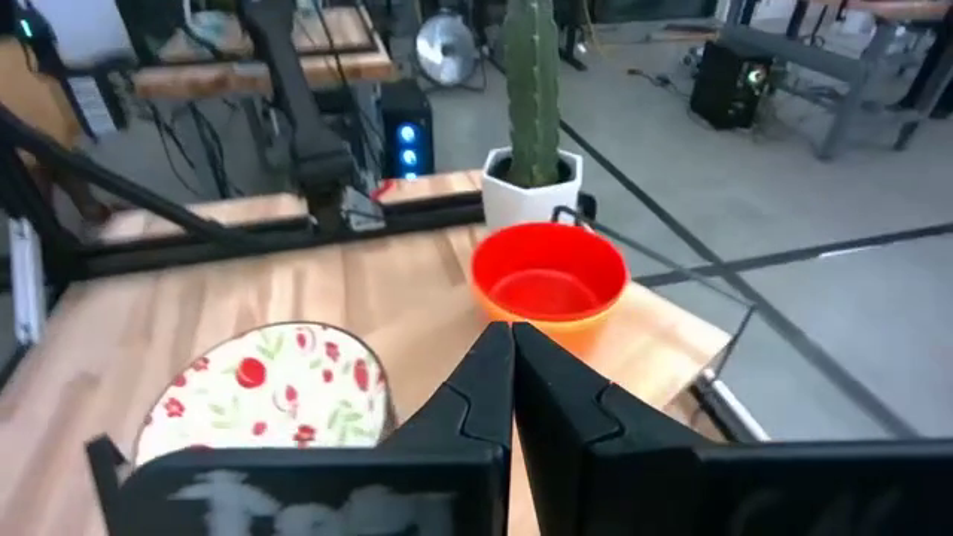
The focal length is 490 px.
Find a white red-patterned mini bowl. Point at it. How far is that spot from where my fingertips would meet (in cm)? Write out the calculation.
Where the fingertips would meet: at (521, 349), depth ≈ 10.9 cm
White red-patterned mini bowl: at (283, 389), depth ≈ 28.3 cm
Ahead = object depth - fingertip depth = 28.3 - 10.9 = 17.4 cm
Right of the fingertips ≈ -12.3 cm
Down from the fingertips ≈ 5.3 cm
Straight-line distance = √(ahead² + right² + down²) = √(17.4² + (-12.3)² + 5.3²) = 22.0 cm
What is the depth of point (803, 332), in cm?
180.0
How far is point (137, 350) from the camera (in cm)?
57.2
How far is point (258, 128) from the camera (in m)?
2.575
